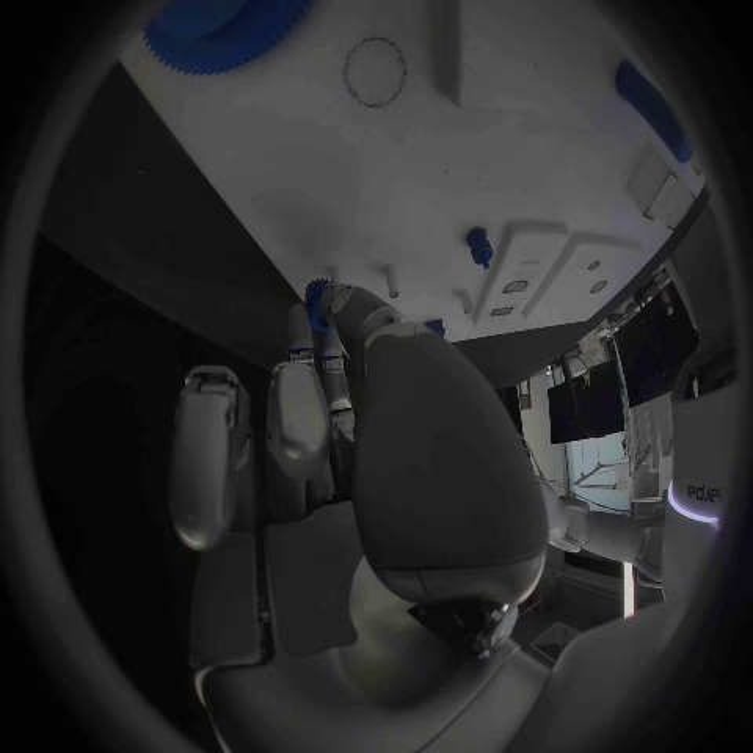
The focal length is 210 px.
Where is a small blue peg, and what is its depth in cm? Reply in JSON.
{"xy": [477, 245], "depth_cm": 11.4}
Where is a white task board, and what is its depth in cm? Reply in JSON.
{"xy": [408, 174], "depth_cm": 8.5}
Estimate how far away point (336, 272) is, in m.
0.142
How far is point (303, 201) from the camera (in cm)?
9.2
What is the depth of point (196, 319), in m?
0.162
